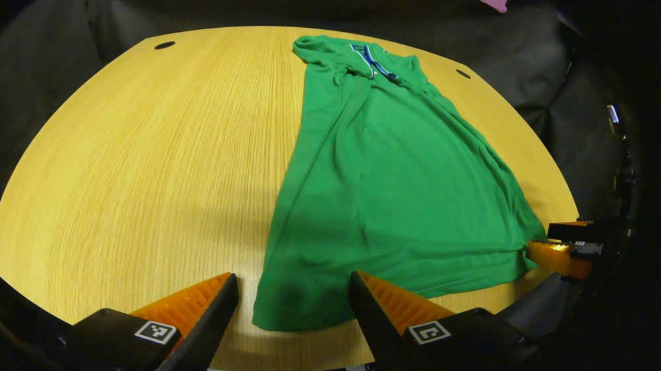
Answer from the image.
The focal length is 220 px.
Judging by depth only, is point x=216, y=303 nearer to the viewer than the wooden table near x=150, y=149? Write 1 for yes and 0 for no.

1

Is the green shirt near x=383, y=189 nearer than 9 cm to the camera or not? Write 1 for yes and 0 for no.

0

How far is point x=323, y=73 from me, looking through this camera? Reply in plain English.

Looking through the camera, point x=323, y=73 is about 27.7 cm away.

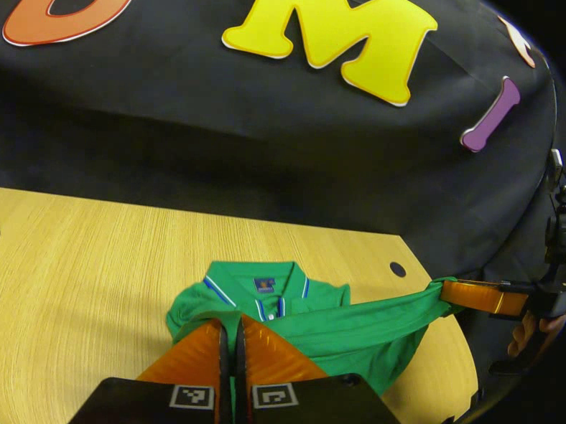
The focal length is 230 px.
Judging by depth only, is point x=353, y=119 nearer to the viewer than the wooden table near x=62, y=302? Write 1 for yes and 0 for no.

0

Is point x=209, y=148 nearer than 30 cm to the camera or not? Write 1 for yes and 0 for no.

0

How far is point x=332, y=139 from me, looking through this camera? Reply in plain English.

Looking through the camera, point x=332, y=139 is about 41.6 cm away.

